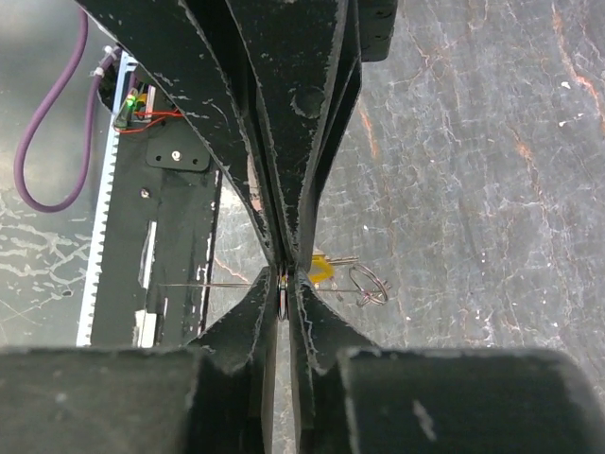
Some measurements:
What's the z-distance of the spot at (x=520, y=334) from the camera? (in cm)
Looks like 43.8 centimetres.
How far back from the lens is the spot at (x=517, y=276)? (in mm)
The spot at (x=517, y=276) sits about 446 millimetres away.
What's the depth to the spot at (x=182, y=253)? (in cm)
That's 43.0 centimetres.
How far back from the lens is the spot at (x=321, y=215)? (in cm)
Roughly 44.4 centimetres from the viewpoint.
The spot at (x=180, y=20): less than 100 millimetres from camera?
Yes.
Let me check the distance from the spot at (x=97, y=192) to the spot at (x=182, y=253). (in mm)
My estimate is 115 millimetres.
